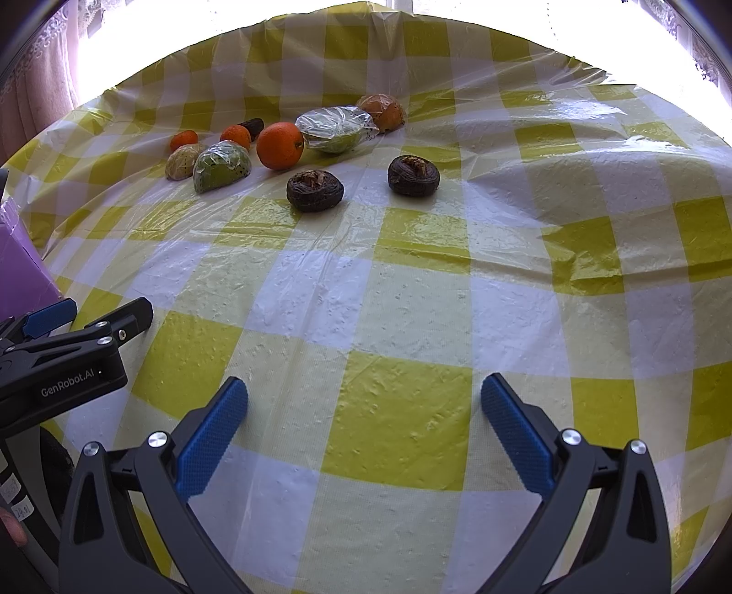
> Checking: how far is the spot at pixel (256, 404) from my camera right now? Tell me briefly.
Somewhere near 11.1 centimeters.
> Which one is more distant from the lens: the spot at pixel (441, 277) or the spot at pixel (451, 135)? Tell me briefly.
Farther: the spot at pixel (451, 135)
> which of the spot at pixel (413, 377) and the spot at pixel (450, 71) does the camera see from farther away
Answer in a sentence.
The spot at pixel (450, 71) is deeper.
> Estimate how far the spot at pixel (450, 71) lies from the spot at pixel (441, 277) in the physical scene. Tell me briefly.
Roughly 29.5 centimeters in a straight line.
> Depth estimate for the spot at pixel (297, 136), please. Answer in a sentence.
It's 20.9 centimeters away.
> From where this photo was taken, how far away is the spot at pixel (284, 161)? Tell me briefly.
Somewhere near 21.6 centimeters.
